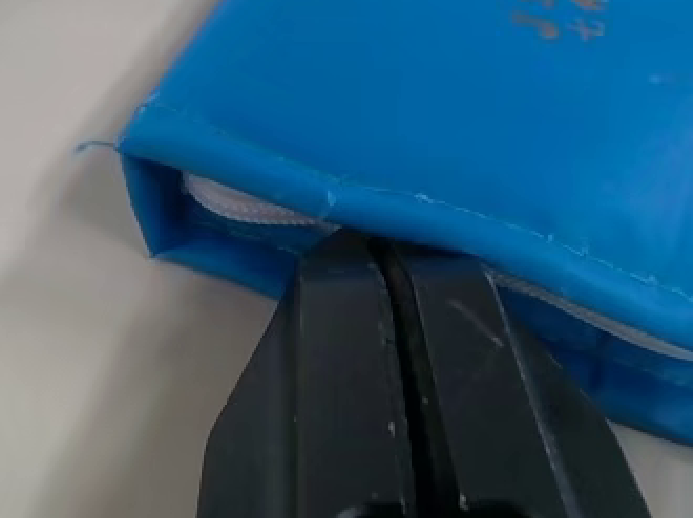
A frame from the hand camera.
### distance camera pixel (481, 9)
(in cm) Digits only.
11.8

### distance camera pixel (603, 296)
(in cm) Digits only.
9.1

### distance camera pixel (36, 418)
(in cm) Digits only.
9.6

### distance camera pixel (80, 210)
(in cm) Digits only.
11.1

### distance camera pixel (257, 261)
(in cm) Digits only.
10.5

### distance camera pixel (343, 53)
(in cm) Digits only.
10.8

